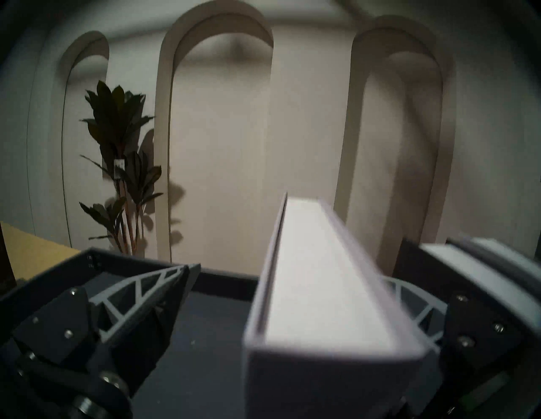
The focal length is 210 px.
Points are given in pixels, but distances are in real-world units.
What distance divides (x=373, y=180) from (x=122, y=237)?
197.3 cm

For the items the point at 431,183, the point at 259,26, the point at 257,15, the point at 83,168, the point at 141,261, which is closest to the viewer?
the point at 141,261

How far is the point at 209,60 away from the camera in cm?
140.2

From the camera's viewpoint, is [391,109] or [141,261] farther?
[391,109]

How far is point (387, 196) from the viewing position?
149.4 centimetres

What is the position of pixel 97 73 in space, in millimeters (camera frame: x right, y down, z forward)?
(-1536, -1238, 1473)

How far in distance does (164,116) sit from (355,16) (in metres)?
1.502

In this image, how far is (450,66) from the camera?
3.610 feet

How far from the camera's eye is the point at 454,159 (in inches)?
47.03

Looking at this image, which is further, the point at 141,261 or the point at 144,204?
the point at 144,204

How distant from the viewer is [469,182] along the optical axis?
120.9 centimetres

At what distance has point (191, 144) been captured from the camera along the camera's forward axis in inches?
61.37

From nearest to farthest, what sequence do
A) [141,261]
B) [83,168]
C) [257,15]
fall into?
[141,261] < [257,15] < [83,168]

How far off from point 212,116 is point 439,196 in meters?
1.764

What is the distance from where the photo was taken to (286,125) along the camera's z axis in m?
1.280

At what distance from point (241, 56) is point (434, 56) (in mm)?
1467

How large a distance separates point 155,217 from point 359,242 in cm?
159.7

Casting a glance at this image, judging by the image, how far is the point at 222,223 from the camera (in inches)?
65.92

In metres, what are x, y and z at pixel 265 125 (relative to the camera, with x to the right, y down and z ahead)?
(-0.013, -0.616, 1.466)

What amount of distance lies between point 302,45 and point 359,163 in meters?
0.878

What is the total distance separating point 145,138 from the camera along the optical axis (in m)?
1.378

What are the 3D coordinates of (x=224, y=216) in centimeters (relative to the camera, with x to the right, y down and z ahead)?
(-34.6, 4.7, 165.7)

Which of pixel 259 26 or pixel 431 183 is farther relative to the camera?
pixel 431 183
